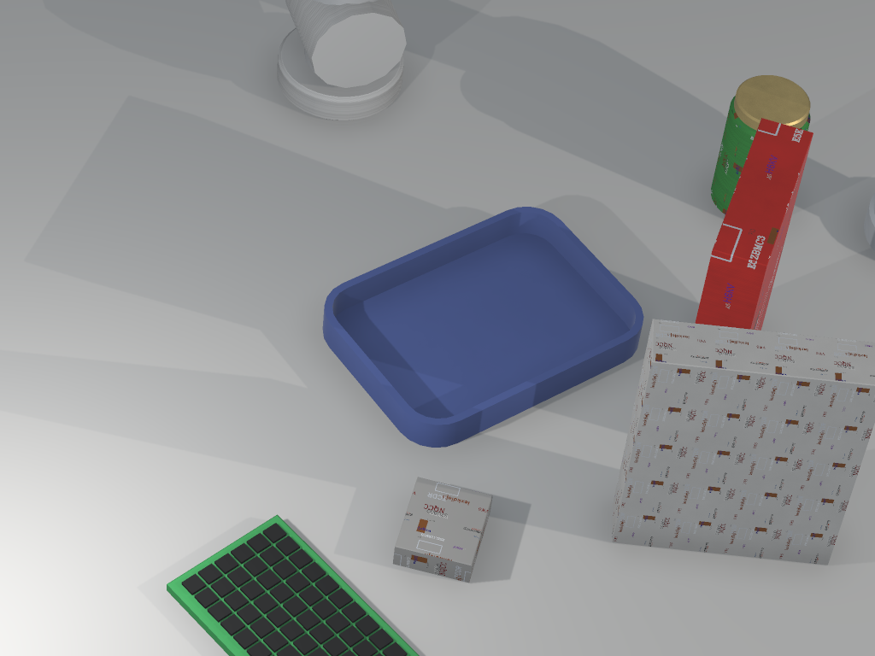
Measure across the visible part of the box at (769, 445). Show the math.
Real size ≈ 21.1 cm
Edges: (629, 430), (863, 455)
Size in the image = √((863 - 629)² + (455 - 430)²) = 235 px
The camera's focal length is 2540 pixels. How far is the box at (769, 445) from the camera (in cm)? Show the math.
Depth = focal length · real size / size in the image = 2540 · 21.1 / 235 = 228.1 cm
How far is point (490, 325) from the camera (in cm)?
257.5
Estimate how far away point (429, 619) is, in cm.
233.2
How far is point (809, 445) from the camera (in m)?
2.281
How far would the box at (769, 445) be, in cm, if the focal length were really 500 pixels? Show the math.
Depth = focal length · real size / size in the image = 500 · 21.1 / 235 = 44.9 cm
